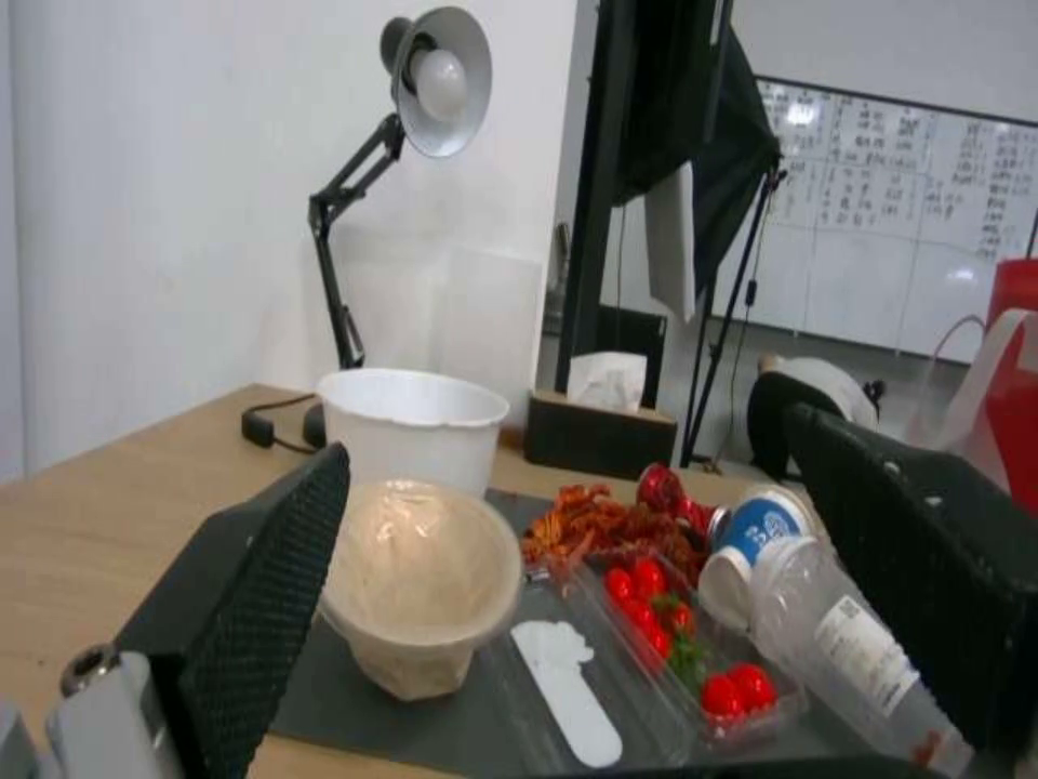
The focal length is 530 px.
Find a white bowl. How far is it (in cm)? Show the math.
Location: (411, 426)
Opposite edges: (325, 420), (498, 440)
Size in pixels = √((498 − 325)² + (440 − 420)²) = 174 px
True size ≈ 18.4 cm
Depth = focal length × true size ÷ size in pixels = 530 × 18.4 ÷ 174 = 56.0 cm
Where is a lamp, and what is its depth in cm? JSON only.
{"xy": [434, 80], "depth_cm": 55.7}
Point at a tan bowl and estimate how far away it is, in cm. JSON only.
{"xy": [422, 585], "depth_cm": 41.4}
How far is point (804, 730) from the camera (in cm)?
37.1
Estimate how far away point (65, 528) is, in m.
0.440
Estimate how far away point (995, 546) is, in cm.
6.8
